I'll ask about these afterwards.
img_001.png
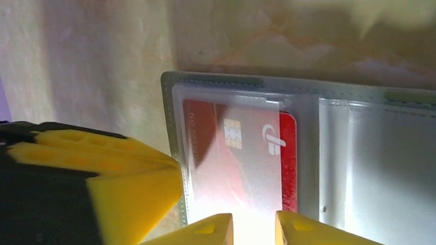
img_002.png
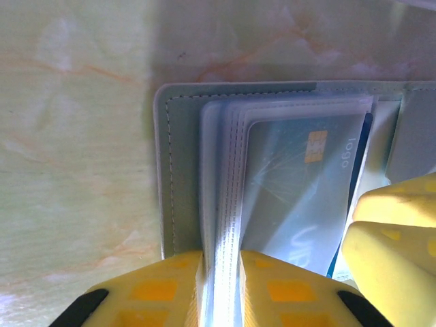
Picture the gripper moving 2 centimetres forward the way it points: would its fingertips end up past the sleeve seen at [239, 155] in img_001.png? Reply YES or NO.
NO
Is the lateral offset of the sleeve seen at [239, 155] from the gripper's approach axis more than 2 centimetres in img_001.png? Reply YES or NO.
NO
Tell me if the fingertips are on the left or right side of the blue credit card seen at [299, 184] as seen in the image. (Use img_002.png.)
Left
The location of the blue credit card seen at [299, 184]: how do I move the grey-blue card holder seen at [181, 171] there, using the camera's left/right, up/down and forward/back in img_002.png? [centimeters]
4.0 centimetres to the right, 0.5 centimetres down, 0.9 centimetres forward
